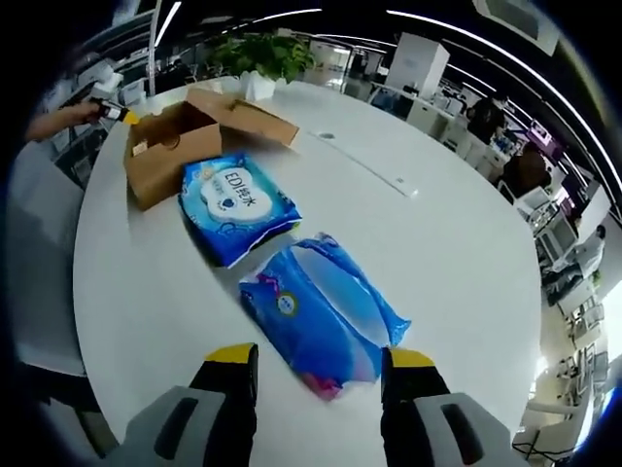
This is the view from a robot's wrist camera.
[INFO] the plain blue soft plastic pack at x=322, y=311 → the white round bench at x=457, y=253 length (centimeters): 28
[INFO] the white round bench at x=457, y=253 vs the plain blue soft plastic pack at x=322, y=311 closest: plain blue soft plastic pack
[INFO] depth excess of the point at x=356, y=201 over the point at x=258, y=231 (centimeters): 12
